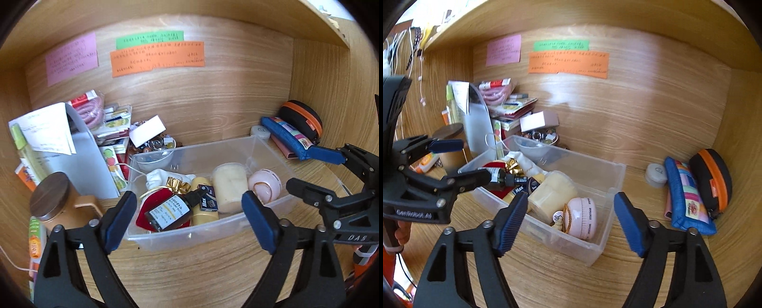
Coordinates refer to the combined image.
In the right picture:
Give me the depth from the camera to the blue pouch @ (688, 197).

19.6 cm

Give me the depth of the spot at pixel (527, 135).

33.9 cm

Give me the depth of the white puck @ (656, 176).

30.6 cm

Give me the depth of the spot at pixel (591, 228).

16.7 cm

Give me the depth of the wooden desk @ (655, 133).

31.0 cm

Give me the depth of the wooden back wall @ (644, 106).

29.4 cm

